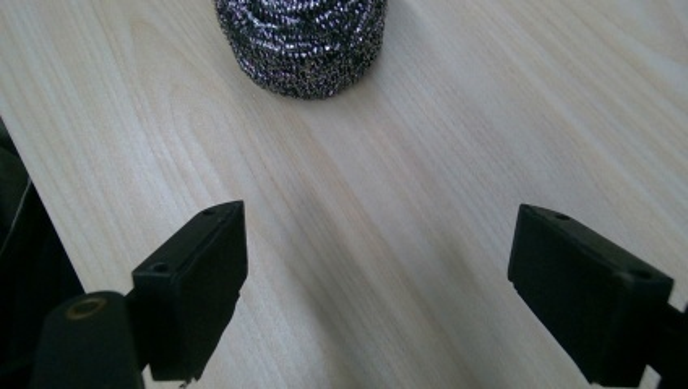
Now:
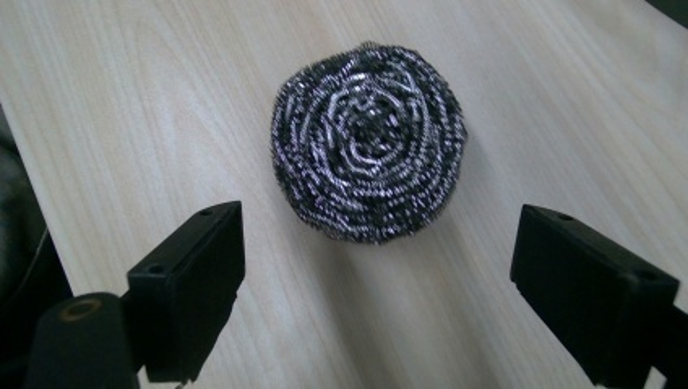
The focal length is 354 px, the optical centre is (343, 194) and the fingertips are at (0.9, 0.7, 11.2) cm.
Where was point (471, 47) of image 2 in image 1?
out of view
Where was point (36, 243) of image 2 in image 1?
[11, 218]
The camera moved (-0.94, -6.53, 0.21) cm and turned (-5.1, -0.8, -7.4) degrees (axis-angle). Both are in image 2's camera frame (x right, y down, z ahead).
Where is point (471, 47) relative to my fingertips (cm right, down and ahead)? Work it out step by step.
Same point in image 1: out of view, so can't triangulate
Depth by eye ≈ 13.5 cm
Right of the camera = (x - centre x) · depth / focal length = (471 - 343) · 13.5 / 354 = 4.9 cm
Down from the camera = (y - centre y) · depth / focal length = (47 - 194) · 13.5 / 354 = -5.6 cm
From the fingertips = (right, down, depth) - fingertips = (4.9, -5.6, 13.5) - (0.9, 0.7, 11.2) = (4.0, -6.3, 2.3) cm
Is that point where the fingertips would close? no
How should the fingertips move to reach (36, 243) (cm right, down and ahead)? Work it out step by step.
Same point in image 1: (11, 218)
Lens distortion: small
Without the rotation = (11, 218) rotated by (5.1, 0.8, 7.4) degrees = (21, 144)
Disparity in y = 144 - 243 = -99 px
Pixels from centre = 144 - 194 = -50 px
Depth = (focal length · move down - pixels from centre · move ahead) / disparity = (354 · (-6.53) - (-50) · 0.21) / (-99) = (-2311.62 - (-10.5)) / (-99) = -2301.12 / (-99) = 23.2 cm
Right of the camera ≈ -20.3 cm
Down from the camera ≈ 3.3 cm
From the fingertips = (right, down, depth) - fingertips = (-20.3, 3.3, 23.2) - (0.9, 0.7, 11.2) = (-21.2, 2.6, 12.0) cm
Is that point where the fingertips would close? no
